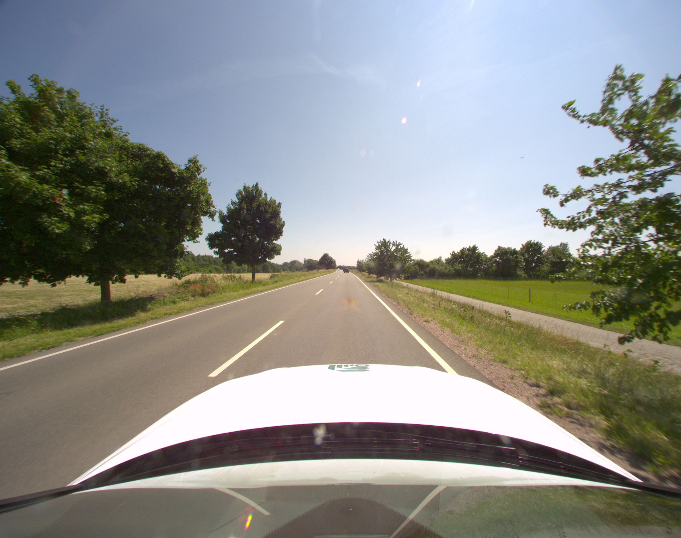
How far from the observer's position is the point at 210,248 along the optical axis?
941 inches

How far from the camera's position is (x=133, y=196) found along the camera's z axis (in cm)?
854

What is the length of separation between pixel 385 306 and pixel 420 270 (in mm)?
48591

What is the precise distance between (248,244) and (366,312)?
1653cm

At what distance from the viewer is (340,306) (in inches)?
408

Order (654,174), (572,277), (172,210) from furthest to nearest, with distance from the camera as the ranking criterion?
(172,210) → (572,277) → (654,174)

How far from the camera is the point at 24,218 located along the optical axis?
21.3ft

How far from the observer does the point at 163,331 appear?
252 inches

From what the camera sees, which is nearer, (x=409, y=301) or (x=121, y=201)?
(x=121, y=201)

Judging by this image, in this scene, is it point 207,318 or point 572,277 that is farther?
point 207,318

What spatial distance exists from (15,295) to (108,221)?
17522mm

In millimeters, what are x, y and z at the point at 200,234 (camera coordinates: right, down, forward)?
(-6732, -1520, 11856)

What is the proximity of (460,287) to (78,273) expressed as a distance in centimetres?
3602

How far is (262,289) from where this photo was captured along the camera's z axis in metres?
19.1

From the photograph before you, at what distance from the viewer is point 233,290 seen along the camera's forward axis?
17724 mm

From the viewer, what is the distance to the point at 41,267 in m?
7.89

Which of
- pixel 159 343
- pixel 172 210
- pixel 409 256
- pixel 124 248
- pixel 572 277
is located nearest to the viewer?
pixel 572 277

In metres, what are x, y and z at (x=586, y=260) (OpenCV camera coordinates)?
(3.80, -0.11, 4.02)

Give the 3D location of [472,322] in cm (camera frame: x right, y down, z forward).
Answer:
(389, 166, 780)

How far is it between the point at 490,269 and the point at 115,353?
6267 centimetres

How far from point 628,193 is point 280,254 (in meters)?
26.0

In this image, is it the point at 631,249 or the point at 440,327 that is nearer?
the point at 631,249

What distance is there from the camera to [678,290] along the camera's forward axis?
11.6ft
